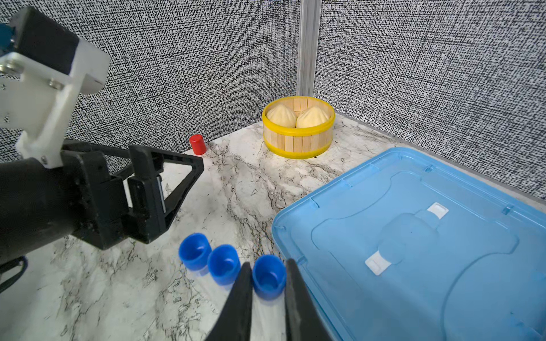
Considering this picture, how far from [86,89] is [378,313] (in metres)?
0.329

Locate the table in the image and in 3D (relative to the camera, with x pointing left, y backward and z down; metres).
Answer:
(236, 192), at (0.052, -0.351, 0.049)

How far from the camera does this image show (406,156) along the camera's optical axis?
14.90 inches

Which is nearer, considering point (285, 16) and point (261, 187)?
point (261, 187)

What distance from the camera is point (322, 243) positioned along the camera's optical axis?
26.3 centimetres

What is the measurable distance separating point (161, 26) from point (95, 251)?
39.8 centimetres

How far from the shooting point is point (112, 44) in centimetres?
35.9

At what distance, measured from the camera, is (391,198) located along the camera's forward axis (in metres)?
0.310

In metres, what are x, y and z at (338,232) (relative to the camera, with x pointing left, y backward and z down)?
(-0.106, -0.273, 0.092)

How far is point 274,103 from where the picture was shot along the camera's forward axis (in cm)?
47.7

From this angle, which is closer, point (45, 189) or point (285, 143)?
point (45, 189)

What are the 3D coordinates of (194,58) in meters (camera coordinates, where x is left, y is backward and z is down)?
(0.165, -0.447, -0.230)

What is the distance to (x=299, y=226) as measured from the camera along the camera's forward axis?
28.4 cm

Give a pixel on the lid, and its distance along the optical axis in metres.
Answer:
(414, 236), 0.260 metres

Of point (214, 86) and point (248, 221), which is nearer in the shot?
point (248, 221)

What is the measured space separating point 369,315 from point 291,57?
0.605m

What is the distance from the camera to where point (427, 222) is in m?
0.275

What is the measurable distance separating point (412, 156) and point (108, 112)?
24.62 inches

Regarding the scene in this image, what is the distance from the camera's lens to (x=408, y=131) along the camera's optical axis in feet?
1.487
